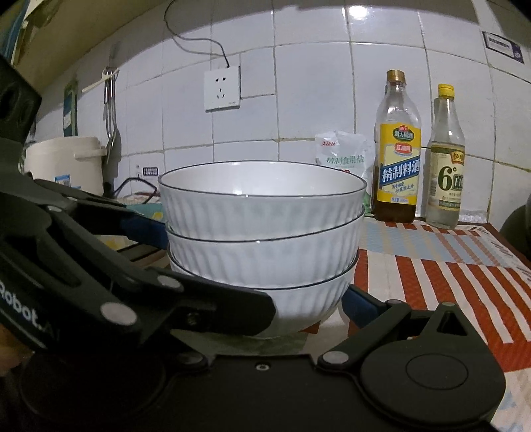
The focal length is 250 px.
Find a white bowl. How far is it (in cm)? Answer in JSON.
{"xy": [308, 258], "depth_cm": 9.5}
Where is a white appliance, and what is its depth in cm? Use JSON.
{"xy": [69, 161], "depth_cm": 48.6}
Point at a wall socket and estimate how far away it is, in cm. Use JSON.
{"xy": [222, 83], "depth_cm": 46.1}
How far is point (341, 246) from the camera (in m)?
0.10
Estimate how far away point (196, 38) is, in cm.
44.4
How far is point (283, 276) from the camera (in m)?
0.10
